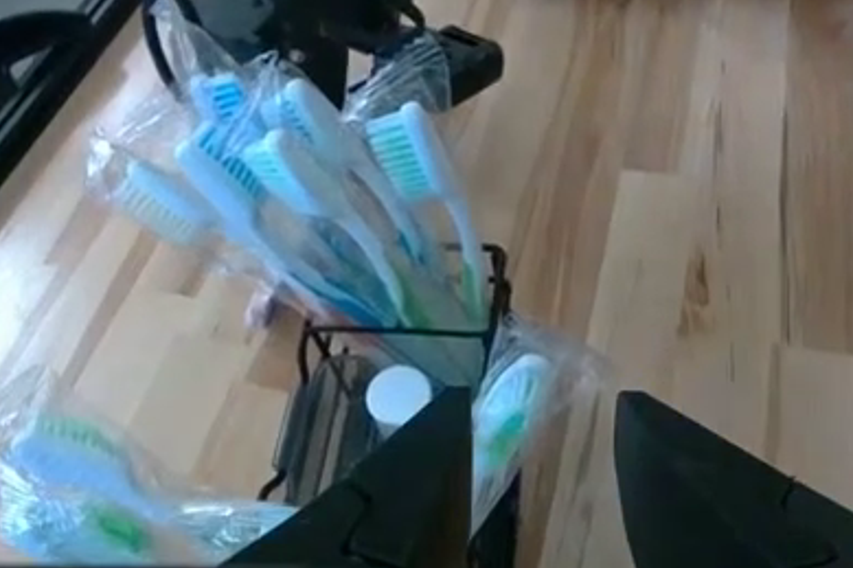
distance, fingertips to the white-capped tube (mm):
139
